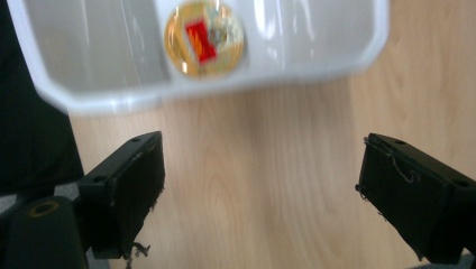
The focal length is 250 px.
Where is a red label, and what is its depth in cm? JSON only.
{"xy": [203, 48], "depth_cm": 23.0}
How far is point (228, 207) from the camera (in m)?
0.264
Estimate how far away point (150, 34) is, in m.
0.234
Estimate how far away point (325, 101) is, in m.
0.265
